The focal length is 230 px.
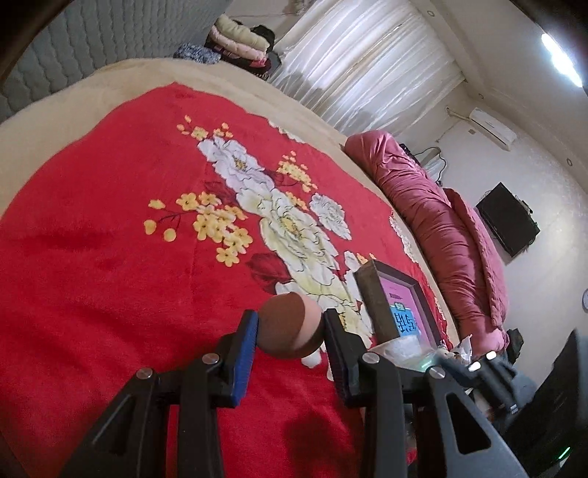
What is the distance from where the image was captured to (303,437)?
146mm

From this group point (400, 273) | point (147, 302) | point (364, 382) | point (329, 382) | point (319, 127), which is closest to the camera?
point (364, 382)

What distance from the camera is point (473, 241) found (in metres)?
0.73

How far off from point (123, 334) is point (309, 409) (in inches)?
6.39

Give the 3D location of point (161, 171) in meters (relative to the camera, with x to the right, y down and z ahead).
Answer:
(-0.150, -0.098, 0.216)

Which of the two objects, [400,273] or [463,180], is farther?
[463,180]

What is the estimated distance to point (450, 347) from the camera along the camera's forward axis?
46.3 centimetres

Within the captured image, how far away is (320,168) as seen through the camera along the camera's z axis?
1.843 feet

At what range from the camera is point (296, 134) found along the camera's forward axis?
0.68 meters

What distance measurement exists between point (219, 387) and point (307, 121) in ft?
3.97

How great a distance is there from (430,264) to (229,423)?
1.00 metres

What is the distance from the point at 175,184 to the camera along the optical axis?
219 millimetres

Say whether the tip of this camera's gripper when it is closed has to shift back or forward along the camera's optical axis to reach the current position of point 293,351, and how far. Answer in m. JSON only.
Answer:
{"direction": "back", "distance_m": 0.025}

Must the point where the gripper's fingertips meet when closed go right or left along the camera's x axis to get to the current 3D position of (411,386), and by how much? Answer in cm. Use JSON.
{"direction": "right", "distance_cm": 4.4}

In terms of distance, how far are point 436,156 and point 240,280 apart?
379.2cm

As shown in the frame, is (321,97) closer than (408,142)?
Yes

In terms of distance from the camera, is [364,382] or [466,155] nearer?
[364,382]

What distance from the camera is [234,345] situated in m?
0.09

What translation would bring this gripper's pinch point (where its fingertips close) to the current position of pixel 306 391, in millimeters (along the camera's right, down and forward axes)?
(14, 87, 47)

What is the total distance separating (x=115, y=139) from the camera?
18.6cm

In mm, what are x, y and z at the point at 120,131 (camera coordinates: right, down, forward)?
(-224, -164, 197)

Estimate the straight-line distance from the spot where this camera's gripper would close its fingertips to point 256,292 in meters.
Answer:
0.09

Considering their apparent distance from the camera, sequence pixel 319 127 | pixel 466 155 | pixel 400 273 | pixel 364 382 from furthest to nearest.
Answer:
pixel 466 155 → pixel 319 127 → pixel 400 273 → pixel 364 382

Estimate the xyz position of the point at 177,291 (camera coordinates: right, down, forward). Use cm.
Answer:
(-8.9, 2.7, 15.9)

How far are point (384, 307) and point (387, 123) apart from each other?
3253 millimetres

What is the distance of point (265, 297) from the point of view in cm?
21.6

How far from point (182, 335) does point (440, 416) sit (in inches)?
6.24
